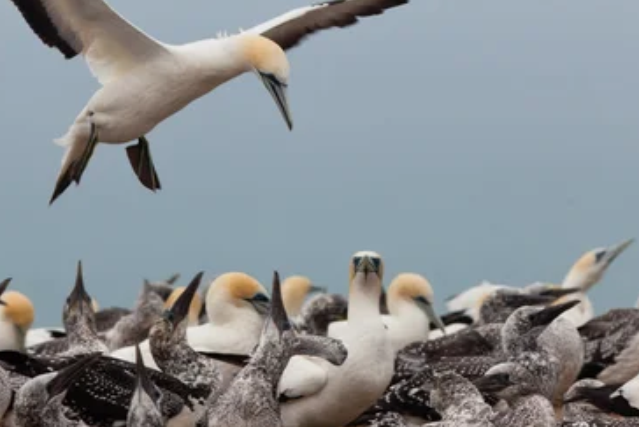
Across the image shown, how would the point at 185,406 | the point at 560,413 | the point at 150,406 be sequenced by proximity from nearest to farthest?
the point at 150,406
the point at 185,406
the point at 560,413

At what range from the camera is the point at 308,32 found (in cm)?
2873

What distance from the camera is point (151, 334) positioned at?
1988cm

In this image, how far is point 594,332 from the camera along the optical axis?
27.8 meters

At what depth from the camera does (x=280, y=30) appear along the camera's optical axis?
92.2 feet

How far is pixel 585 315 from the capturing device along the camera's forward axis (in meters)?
32.1

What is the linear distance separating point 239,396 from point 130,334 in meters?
10.7

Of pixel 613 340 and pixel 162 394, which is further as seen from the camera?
pixel 613 340

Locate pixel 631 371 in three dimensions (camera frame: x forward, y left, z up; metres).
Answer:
(25.62, -2.37, -1.20)

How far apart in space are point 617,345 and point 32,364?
7084 mm

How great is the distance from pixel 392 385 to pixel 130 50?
4924 millimetres

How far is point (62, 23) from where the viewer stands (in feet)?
82.6

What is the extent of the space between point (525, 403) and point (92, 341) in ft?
21.4

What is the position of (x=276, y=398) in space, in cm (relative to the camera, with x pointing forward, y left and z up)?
(1774, 23, -97)

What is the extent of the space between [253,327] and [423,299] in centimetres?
455

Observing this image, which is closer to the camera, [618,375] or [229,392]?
[229,392]

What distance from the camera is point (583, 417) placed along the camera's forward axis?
18417 millimetres

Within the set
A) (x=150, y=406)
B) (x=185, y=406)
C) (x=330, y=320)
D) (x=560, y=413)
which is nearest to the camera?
(x=150, y=406)

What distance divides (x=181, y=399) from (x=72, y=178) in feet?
21.0

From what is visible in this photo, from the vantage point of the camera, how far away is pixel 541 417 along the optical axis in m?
16.2

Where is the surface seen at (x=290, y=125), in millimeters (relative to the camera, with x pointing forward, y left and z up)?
(23089, 199, 602)

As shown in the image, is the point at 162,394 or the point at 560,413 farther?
the point at 560,413

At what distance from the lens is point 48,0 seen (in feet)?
81.1
